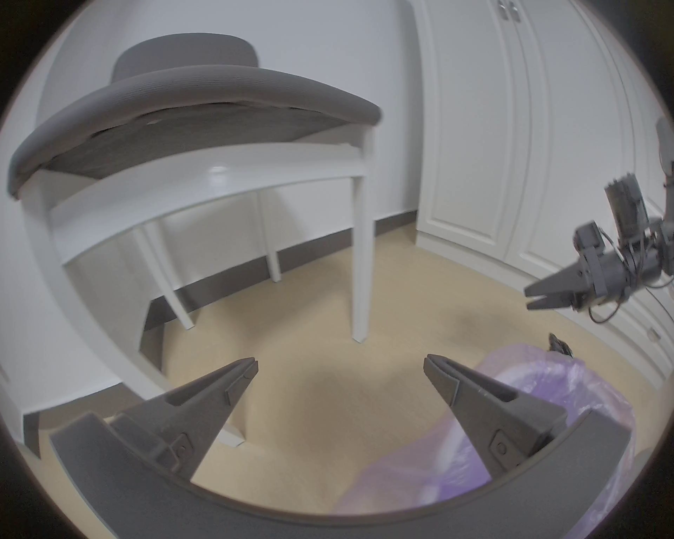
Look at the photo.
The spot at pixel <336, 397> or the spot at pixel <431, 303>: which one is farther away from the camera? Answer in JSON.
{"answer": "spot at pixel <431, 303>"}
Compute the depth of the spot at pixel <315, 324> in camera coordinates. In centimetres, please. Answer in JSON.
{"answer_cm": 46.4}
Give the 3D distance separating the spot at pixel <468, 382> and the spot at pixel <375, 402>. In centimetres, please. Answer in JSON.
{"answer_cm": 31.0}
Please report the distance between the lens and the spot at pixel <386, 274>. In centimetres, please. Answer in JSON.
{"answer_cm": 64.8}
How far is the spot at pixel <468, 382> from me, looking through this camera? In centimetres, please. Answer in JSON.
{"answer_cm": 5.4}
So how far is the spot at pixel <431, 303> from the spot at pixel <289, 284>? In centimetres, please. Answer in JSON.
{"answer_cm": 46.3}
